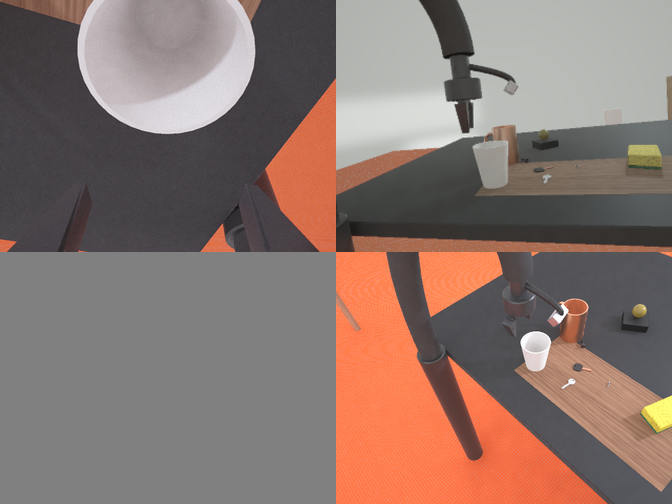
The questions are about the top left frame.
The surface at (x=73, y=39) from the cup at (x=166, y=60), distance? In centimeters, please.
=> About 8.1 cm
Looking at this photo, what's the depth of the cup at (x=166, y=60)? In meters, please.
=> About 0.190 m
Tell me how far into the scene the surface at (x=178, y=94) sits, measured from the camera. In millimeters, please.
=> About 161 mm
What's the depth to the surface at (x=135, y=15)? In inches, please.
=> About 7.4 in
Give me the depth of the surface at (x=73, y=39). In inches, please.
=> About 8.0 in
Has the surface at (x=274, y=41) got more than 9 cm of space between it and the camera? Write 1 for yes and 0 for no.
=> 1
